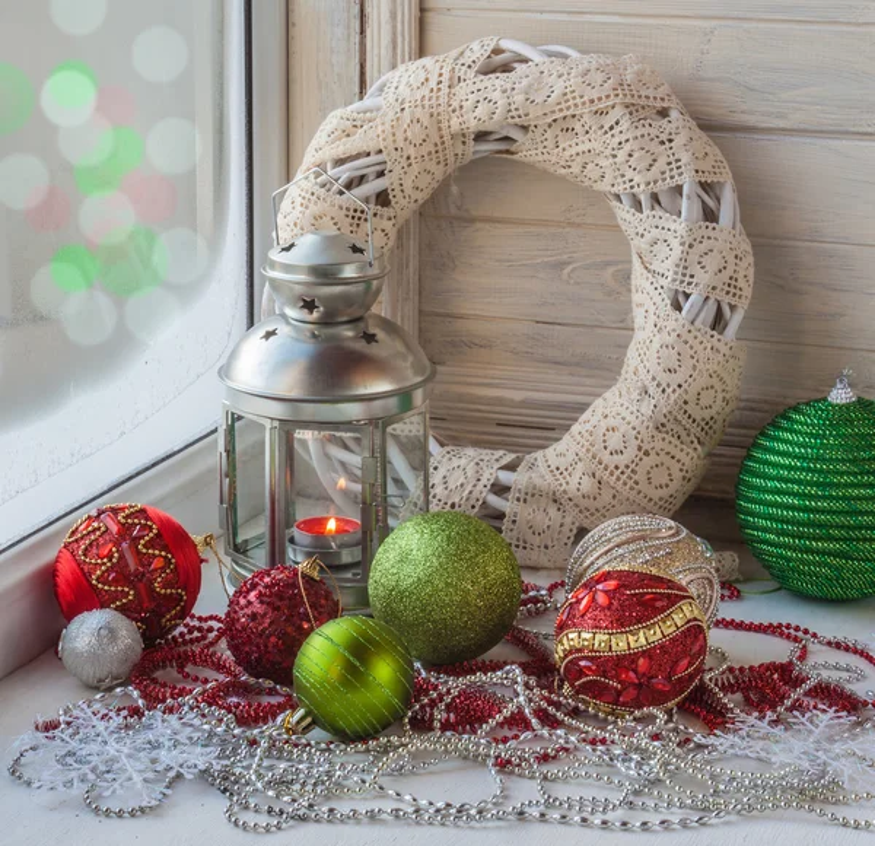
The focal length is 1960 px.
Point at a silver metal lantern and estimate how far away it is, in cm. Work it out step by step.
Pixel: (321, 419)
Endpoints: (327, 177), (344, 606)
Size in pixels = sqrt((344 - 327)^2 + (606 - 177)^2) = 429 px
Real size: about 22.6 cm
Distance from the camera = focal length * real size / size in pixels = 1960 * 22.6 / 429 = 103.3 cm
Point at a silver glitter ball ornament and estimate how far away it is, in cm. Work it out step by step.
Pixel: (101, 648)
Endpoints: (59, 652), (142, 643)
Size in pixels = sqrt((142 - 59)^2 + (652 - 643)^2) = 83 px
Real size: about 4.1 cm
Distance from the camera = focal length * real size / size in pixels = 1960 * 4.1 / 83 = 96.8 cm
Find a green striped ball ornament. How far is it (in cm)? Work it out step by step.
Pixel: (353, 677)
Endpoints: (352, 617), (355, 738)
Size in pixels = sqrt((355 - 352)^2 + (738 - 617)^2) = 121 px
Real size: about 5.5 cm
Distance from the camera = focal length * real size / size in pixels = 1960 * 5.5 / 121 = 89.1 cm
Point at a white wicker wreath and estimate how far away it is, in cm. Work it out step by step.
Pixel: (661, 235)
Endpoints: (464, 47), (678, 502)
Size in pixels = sqrt((678 - 464)^2 + (502 - 47)^2) = 503 px
Real size: about 28.5 cm
Distance from the camera = focal length * real size / size in pixels = 1960 * 28.5 / 503 = 111.1 cm
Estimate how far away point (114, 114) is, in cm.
108.5
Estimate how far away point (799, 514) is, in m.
1.058
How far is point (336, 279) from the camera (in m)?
0.999
